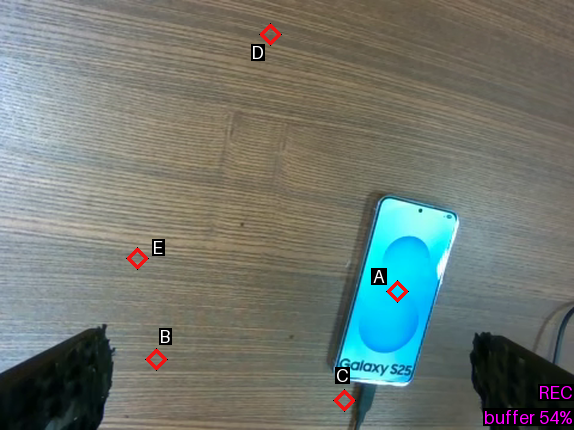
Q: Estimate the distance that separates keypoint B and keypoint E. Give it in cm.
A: 7.4 cm
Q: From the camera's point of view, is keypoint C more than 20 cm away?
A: Yes
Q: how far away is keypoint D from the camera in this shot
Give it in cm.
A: 25.6 cm
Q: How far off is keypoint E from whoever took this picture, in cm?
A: 25.7 cm
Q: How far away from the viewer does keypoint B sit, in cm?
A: 27.0 cm
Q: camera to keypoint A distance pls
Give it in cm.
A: 29.6 cm
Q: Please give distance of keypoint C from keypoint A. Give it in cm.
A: 10.1 cm
